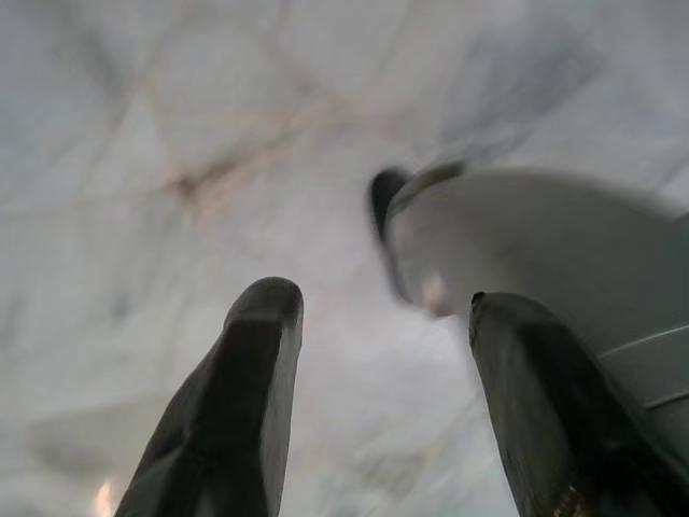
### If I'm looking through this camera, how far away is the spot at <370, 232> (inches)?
about 24.9 in

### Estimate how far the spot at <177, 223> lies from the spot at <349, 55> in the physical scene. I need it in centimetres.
about 33.9 cm

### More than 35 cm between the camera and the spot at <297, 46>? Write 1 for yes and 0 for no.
1

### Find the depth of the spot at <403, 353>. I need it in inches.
about 26.4 in

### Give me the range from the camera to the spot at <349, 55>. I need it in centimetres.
about 58.9 cm

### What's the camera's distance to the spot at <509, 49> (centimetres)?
about 58.6 cm

